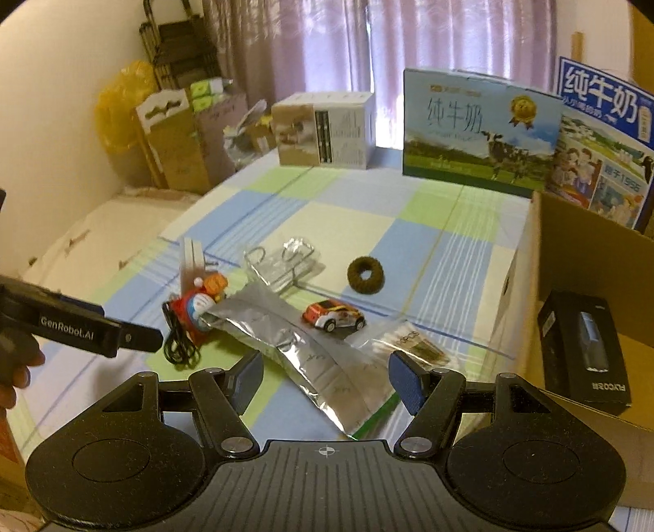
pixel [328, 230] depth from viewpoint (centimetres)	40.1
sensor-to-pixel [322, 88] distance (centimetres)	125.0
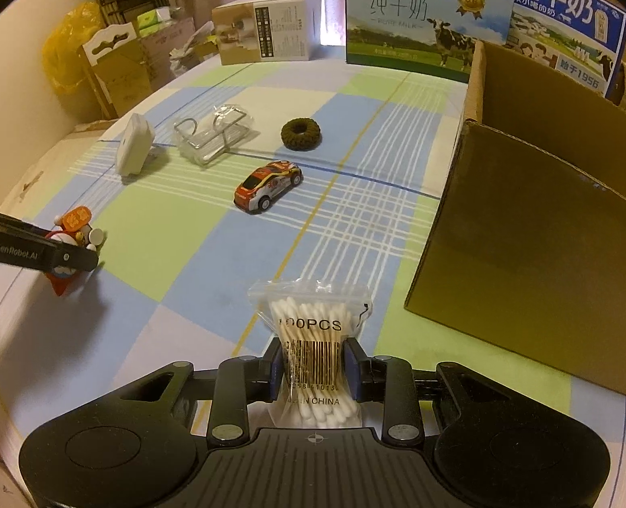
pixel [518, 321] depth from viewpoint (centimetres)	12.6
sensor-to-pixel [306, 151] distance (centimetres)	27.7
